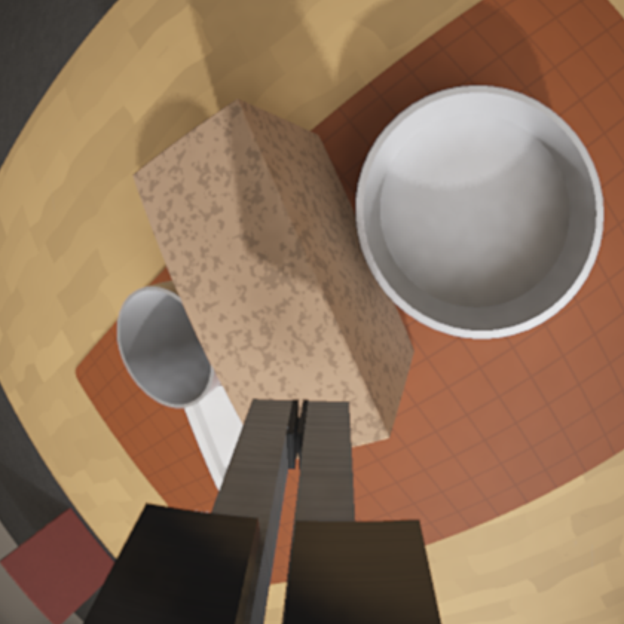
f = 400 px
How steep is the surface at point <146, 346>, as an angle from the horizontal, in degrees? 86
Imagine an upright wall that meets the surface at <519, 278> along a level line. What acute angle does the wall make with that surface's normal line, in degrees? 0
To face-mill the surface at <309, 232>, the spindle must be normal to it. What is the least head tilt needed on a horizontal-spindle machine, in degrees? 0
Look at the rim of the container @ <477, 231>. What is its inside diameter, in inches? 4.1
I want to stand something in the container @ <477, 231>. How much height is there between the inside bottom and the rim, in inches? 1.6
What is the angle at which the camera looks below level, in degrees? 65
